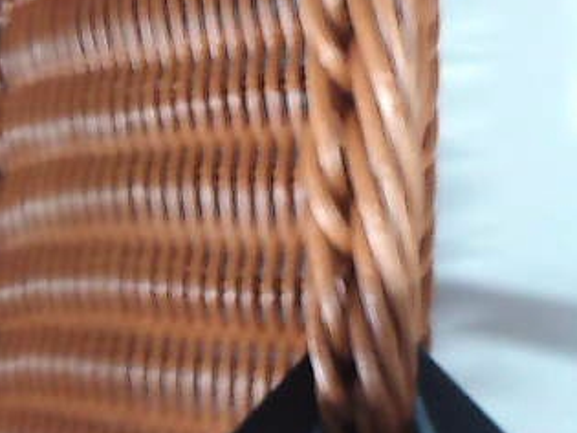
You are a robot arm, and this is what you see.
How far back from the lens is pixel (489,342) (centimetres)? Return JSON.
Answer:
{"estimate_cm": 18.3}
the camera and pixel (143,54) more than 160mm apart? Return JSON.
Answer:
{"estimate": true}
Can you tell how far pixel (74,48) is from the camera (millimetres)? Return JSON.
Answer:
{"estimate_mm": 240}
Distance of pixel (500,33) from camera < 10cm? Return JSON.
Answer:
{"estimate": false}
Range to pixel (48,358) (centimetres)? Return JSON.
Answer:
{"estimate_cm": 24.2}
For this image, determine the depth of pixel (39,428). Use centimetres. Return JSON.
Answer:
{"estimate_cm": 24.2}
